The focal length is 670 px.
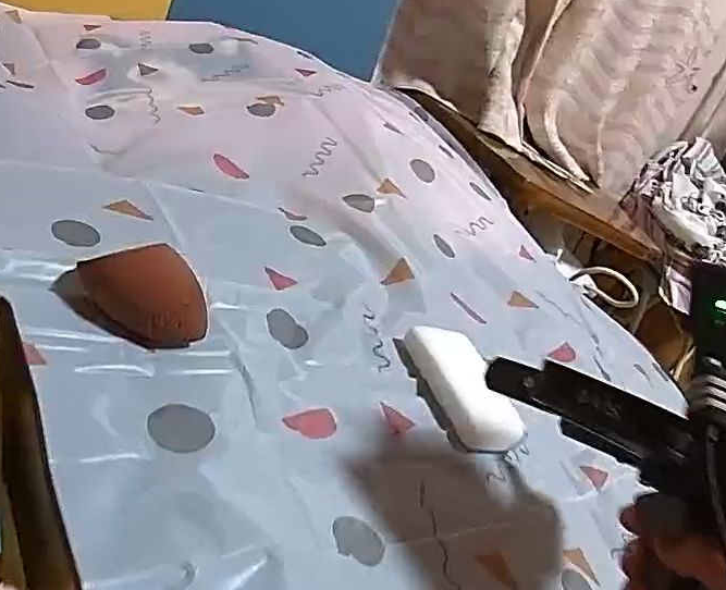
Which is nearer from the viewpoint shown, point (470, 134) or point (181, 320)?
point (181, 320)

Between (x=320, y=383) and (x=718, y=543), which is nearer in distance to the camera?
(x=718, y=543)

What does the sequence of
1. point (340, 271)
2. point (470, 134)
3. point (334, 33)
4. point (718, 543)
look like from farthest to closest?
1. point (470, 134)
2. point (334, 33)
3. point (340, 271)
4. point (718, 543)

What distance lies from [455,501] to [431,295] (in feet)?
0.70

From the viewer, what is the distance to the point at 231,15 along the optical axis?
0.95 meters

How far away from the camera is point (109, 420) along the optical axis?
274mm

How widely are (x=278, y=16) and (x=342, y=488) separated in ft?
2.83

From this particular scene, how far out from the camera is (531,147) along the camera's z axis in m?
1.39

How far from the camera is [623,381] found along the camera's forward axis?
0.67 meters

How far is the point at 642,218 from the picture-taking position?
5.831 ft

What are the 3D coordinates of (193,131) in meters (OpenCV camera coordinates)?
(-0.159, -0.166, 0.641)

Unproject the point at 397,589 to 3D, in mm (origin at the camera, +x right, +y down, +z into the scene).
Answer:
(21, 133, 289)

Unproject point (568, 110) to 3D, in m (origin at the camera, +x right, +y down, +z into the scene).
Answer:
(0.484, -0.426, 1.446)

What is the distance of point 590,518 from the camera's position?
441mm

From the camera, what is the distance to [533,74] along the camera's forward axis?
130.1 centimetres

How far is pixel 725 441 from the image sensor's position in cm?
25.5

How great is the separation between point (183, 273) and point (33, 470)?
16.4 centimetres

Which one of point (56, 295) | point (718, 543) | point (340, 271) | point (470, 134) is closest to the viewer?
point (718, 543)

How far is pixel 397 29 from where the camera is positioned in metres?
1.33

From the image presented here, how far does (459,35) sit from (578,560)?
108.9cm

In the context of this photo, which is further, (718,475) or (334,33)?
(334,33)

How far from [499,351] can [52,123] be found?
0.44 metres

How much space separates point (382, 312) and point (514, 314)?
18.7 centimetres
